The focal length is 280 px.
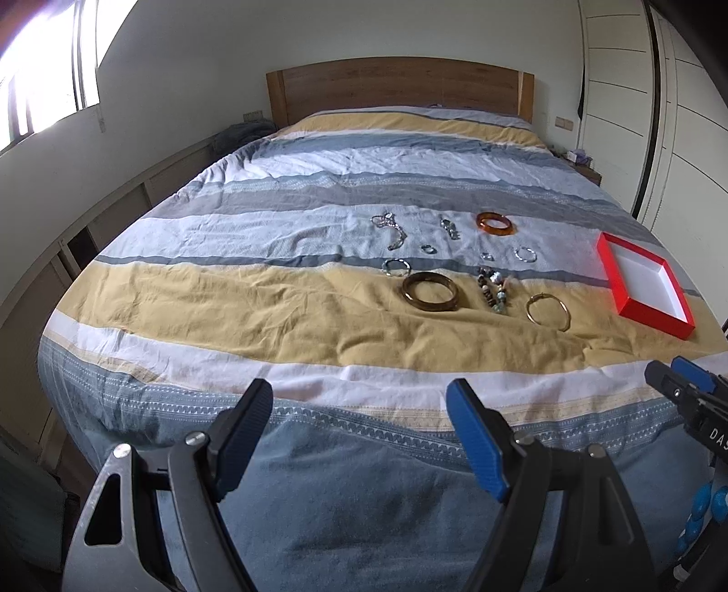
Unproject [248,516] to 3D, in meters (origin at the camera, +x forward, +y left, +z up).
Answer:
(0.141, 0.078, -0.145)

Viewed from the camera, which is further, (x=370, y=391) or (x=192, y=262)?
(x=192, y=262)

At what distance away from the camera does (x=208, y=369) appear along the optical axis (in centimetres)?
28.2

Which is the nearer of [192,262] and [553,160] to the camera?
[192,262]

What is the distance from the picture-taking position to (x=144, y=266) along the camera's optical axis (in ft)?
1.46

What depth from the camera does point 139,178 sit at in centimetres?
106.6

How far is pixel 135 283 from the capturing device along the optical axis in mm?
411

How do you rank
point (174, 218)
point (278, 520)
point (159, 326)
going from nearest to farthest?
point (278, 520), point (159, 326), point (174, 218)

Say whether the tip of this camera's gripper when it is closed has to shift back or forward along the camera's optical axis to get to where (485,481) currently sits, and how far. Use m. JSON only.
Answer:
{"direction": "back", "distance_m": 0.063}

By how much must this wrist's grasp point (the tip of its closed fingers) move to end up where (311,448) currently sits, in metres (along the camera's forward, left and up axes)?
(0.061, 0.037, -0.073)

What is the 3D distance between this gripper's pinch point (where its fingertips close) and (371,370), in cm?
15.0

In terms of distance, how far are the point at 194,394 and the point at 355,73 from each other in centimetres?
198.8

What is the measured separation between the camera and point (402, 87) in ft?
4.61

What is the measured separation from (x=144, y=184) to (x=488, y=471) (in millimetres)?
1797

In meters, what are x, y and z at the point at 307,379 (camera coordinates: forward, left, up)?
(0.273, 0.054, -0.073)

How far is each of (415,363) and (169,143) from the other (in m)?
1.88

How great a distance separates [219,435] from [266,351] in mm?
244

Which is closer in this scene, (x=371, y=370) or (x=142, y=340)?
(x=371, y=370)

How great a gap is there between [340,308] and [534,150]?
1.43m

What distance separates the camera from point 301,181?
0.71 metres

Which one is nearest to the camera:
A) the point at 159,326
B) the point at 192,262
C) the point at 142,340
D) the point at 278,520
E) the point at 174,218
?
the point at 278,520

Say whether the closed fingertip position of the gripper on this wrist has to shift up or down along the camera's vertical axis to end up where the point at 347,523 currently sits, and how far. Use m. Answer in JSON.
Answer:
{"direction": "down", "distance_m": 0.111}

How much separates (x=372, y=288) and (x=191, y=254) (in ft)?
1.19

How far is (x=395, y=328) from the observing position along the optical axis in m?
0.31

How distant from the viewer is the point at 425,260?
0.40 m

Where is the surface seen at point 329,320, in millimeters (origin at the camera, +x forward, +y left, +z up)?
(327, 36, -16)

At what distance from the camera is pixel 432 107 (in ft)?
4.46
